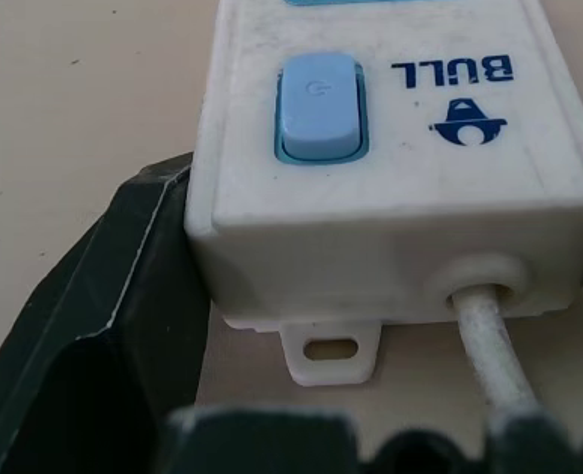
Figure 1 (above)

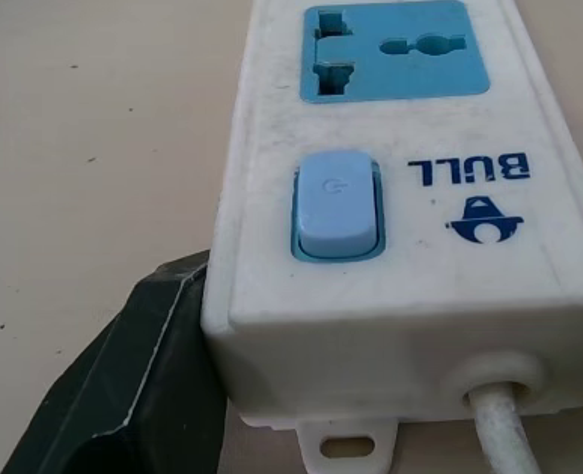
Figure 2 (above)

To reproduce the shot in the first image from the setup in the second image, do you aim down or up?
down
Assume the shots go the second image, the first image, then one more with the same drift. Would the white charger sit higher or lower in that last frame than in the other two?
higher
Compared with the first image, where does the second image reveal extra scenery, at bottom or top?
top
